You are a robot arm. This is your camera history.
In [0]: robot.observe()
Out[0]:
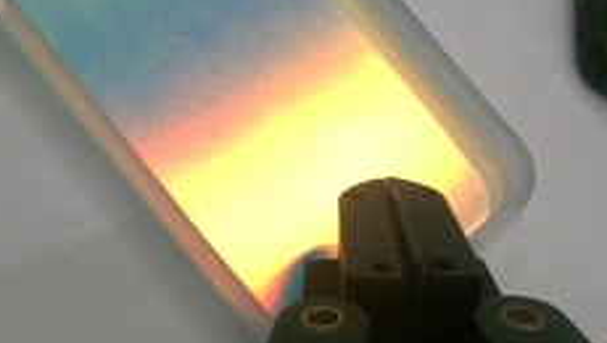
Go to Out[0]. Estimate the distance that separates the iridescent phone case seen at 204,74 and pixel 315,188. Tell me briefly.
Around 34 mm, point to point.
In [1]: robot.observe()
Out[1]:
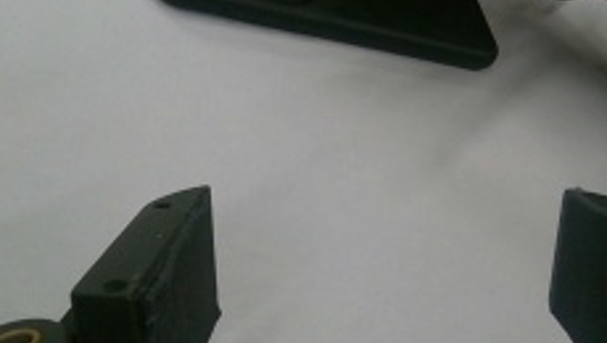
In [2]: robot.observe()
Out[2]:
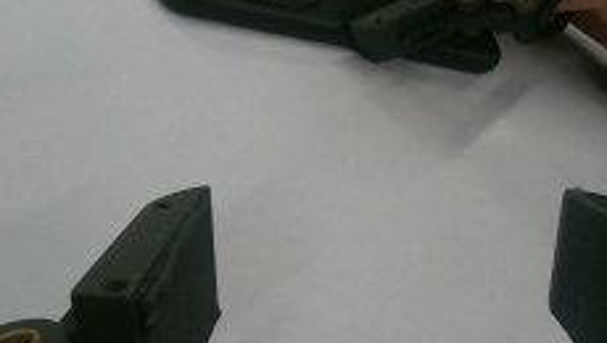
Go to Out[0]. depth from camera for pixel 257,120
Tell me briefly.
That's 123 mm.
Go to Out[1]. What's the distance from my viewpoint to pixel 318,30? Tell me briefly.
Approximately 245 mm.
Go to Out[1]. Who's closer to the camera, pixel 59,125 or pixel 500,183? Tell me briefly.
Pixel 59,125 is in front.
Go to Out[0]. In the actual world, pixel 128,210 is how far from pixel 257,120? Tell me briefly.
About 33 mm.
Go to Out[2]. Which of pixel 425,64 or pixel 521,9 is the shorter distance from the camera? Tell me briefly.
Pixel 521,9, it seems.
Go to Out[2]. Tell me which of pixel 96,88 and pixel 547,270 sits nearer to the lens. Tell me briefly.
Should be pixel 96,88.
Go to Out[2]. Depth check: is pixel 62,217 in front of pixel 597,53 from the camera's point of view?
Yes
